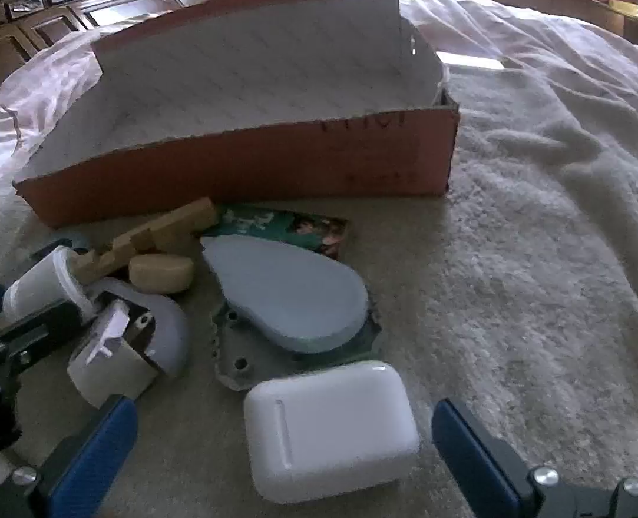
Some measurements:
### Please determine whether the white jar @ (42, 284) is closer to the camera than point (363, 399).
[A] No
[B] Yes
A

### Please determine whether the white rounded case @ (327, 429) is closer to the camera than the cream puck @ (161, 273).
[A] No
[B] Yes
B

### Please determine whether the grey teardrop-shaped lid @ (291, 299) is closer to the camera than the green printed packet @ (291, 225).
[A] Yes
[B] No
A

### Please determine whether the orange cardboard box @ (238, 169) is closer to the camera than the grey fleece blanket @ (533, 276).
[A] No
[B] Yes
A

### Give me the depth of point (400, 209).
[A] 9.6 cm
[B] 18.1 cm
B

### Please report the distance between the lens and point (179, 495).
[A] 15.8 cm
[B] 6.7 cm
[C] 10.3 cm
C

